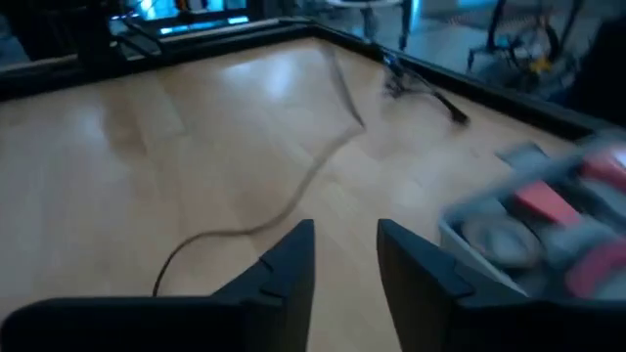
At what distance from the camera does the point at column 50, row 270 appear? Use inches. It's 8.1 inches away.
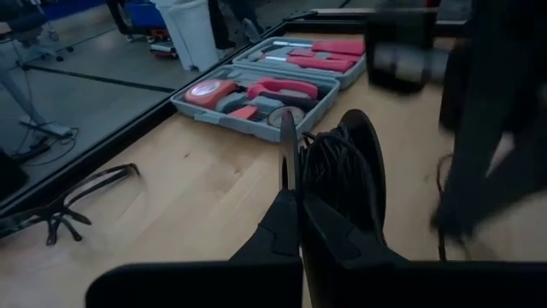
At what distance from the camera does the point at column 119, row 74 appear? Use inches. It's 109.6 inches away.
